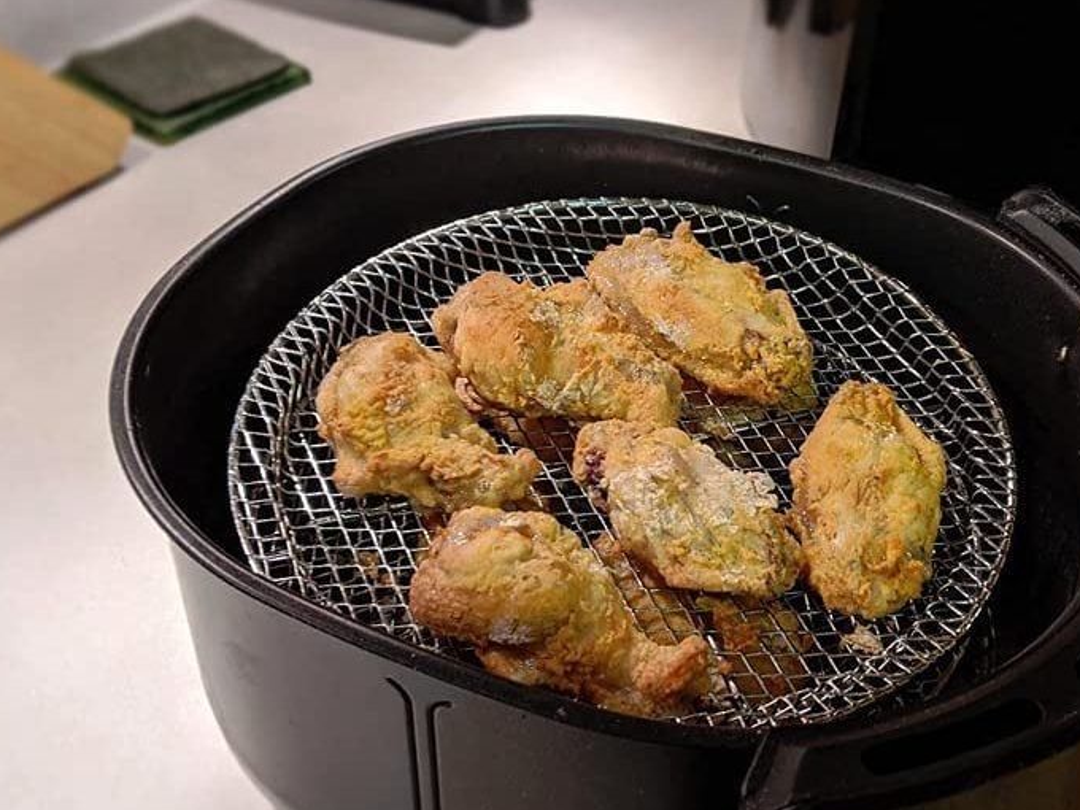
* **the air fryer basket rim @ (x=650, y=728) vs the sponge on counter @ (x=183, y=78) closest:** The air fryer basket rim
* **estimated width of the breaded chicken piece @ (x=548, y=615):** 4.0 centimeters
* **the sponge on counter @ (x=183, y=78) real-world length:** 11.0 centimeters
